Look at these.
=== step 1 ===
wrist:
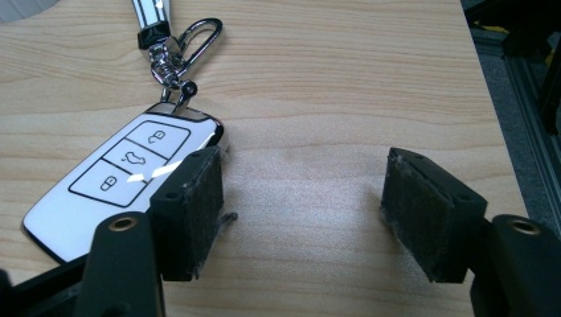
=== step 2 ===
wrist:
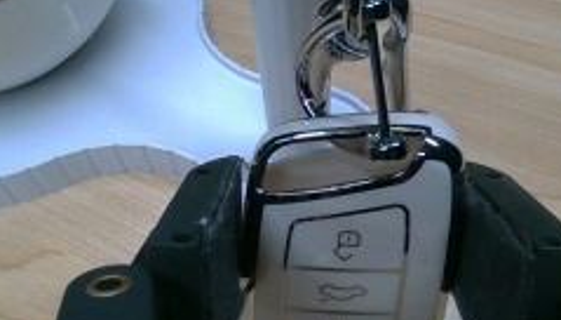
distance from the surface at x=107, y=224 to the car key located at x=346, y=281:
11.4 cm
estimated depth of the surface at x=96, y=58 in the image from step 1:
14.4 cm
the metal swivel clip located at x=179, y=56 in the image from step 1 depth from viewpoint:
14.0 cm
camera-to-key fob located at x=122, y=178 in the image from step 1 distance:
9.5 cm
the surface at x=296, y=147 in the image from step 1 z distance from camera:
12.0 cm
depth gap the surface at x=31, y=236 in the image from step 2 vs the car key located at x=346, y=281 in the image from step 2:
8.8 cm
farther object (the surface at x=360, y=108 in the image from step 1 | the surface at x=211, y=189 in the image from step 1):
the surface at x=360, y=108 in the image from step 1
